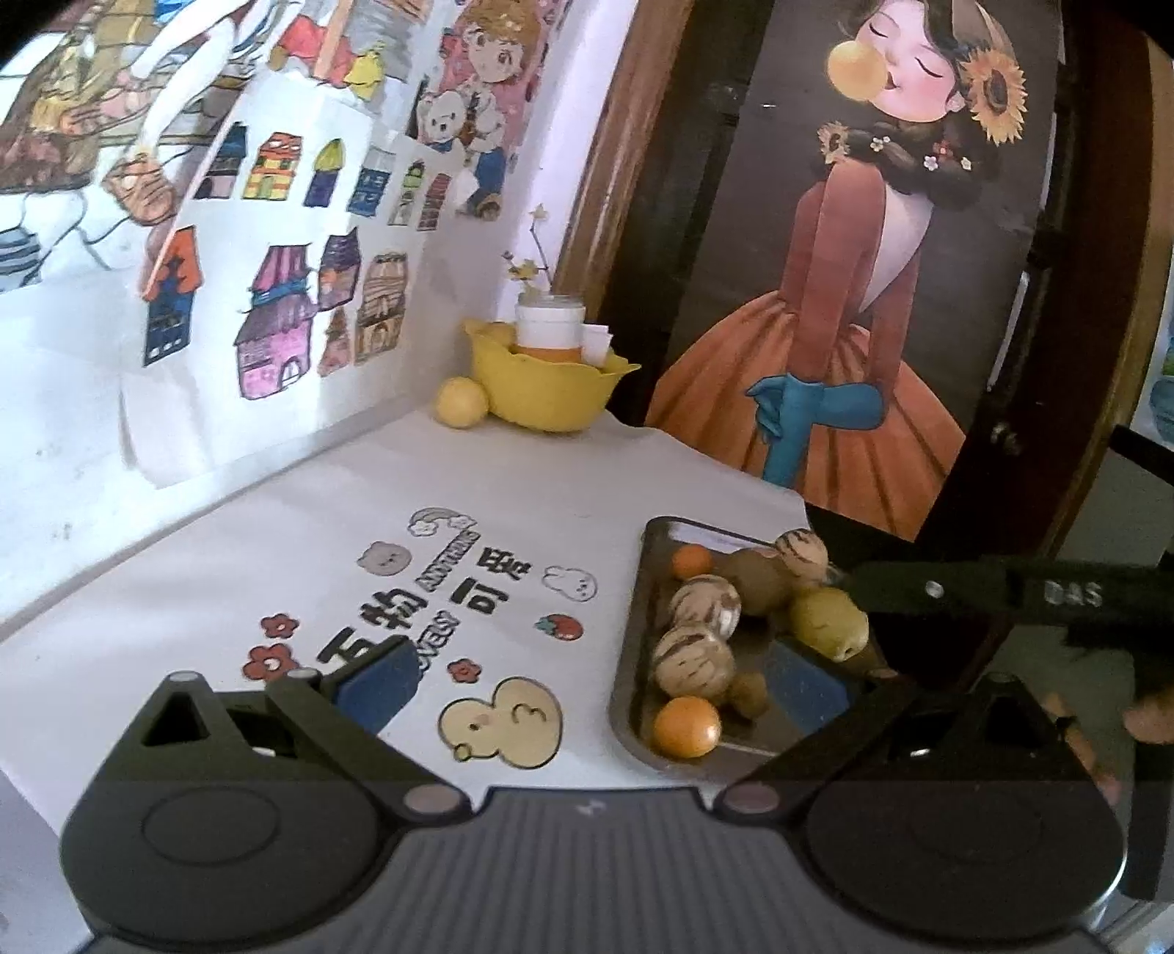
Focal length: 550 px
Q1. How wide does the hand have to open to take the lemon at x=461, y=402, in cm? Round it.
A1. About 6 cm.

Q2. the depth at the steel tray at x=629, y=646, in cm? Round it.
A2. About 33 cm.

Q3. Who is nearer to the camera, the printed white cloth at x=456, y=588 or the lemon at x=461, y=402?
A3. The printed white cloth.

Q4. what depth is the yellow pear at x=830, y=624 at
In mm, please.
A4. About 352 mm.

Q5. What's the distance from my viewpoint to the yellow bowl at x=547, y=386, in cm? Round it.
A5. About 59 cm.

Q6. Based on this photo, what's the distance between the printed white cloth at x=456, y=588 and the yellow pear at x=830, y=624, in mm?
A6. About 259 mm.

